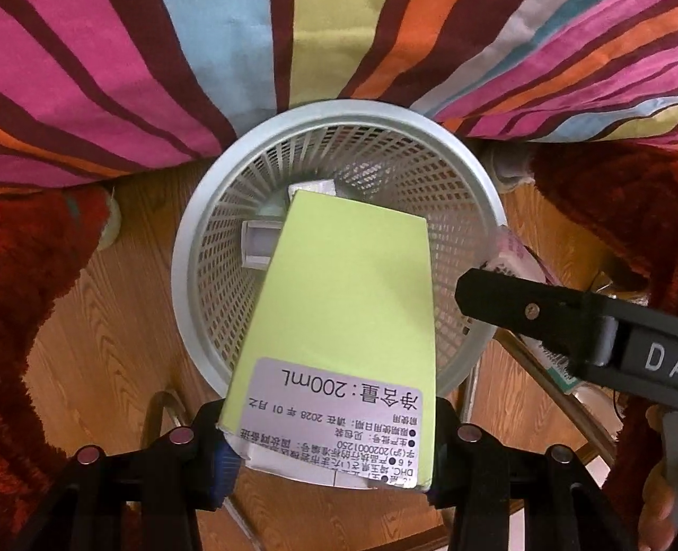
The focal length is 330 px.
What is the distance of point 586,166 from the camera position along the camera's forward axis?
0.250 metres

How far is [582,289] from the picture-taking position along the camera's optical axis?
57.0 centimetres

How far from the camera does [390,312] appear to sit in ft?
0.252

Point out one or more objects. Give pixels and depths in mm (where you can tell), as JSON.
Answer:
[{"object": "white mesh waste basket", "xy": [214, 249]}, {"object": "lime-green carton", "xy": [345, 318], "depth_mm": 74}]

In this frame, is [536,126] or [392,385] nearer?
[392,385]

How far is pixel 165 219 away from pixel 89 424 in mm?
406

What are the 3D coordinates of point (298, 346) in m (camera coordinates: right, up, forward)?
(-0.009, -0.015, 0.068)

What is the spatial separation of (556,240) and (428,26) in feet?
1.898

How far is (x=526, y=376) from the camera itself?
1.971 ft

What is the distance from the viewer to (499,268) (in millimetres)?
112

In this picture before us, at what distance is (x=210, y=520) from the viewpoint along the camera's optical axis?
517 millimetres

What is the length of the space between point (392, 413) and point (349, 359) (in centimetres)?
1.5

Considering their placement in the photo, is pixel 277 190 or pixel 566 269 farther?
pixel 566 269

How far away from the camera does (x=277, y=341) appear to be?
0.068 metres

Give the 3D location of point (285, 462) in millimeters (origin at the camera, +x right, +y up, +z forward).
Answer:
(-11, -41, 62)

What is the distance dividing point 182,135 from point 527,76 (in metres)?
0.196

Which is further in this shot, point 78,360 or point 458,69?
point 78,360

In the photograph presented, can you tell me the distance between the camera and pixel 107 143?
129 mm
